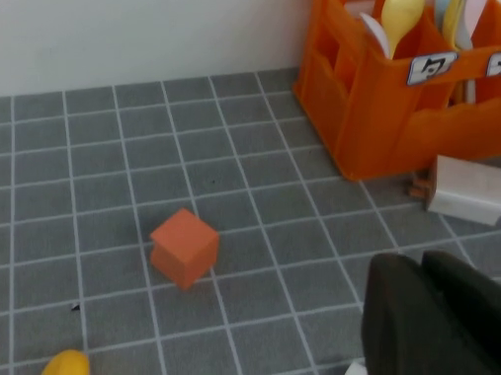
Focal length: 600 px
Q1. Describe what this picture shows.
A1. A grey tiled surface holds a small orange block, a whitish block and an orange holder with utensils in it, with a yellow object and a dark gripper partly visible at the bottom.

Q2. How far from the camera would you say the orange cutlery holder at <362, 129> is?
A2. 0.488 meters.

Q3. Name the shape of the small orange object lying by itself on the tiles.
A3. It is roughly a cube.

Q4. how wide would u say the orange cube at <185, 246> is
A4. 0.054 meters.

Q5. how far is the white block at <466, 191> from the orange cube at <185, 246> in real life
A5. 0.239 meters.

